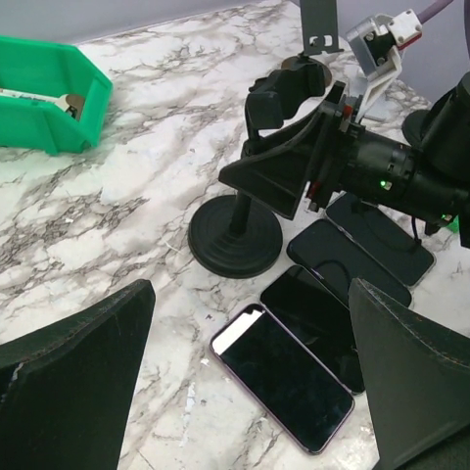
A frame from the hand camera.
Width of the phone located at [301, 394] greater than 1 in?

Yep.

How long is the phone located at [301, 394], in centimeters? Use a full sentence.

The overall length of the phone located at [301, 394] works out to 14.5 cm.

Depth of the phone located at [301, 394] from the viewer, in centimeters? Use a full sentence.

The distance from the camera to the phone located at [301, 394] is 36.9 cm.

